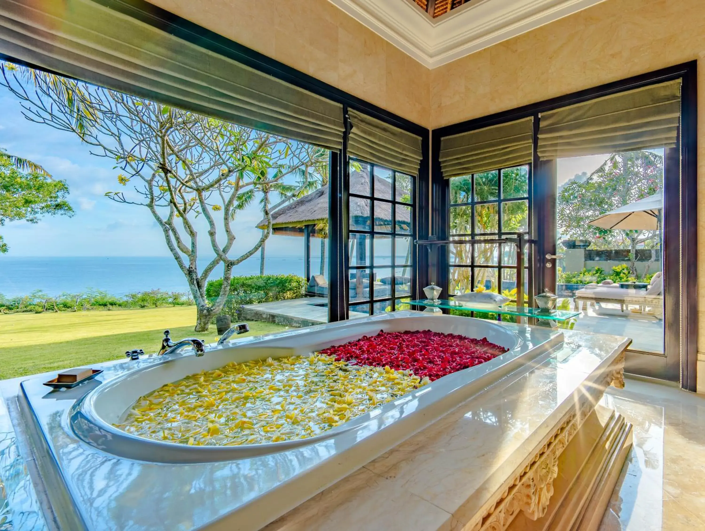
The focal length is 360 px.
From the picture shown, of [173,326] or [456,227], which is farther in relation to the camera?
[173,326]

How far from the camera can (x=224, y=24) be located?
210cm

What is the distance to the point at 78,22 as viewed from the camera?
1585 millimetres

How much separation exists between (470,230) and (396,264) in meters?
0.82

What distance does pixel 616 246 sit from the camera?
113 inches

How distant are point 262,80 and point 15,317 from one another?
3893 millimetres

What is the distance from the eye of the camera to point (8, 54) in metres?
1.49

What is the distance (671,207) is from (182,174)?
5289mm

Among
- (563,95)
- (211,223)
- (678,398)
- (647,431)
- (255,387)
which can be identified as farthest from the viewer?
(211,223)

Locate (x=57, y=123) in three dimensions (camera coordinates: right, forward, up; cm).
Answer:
(-300, 365, 145)

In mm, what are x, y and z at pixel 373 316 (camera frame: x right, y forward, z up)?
(153, 2670, -378)

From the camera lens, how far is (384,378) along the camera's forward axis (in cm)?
175

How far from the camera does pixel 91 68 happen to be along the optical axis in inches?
64.7

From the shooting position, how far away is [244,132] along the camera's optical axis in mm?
5180

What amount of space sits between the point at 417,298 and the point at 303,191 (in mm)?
3427

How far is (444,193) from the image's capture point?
3754 mm

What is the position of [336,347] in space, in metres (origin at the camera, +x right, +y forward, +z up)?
(-0.10, 2.15, -0.50)

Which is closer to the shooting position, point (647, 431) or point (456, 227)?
point (647, 431)

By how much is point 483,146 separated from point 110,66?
115 inches

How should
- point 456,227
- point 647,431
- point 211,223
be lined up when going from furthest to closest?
1. point 211,223
2. point 456,227
3. point 647,431

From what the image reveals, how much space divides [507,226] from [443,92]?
60.0 inches

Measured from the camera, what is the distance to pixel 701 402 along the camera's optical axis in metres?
2.33
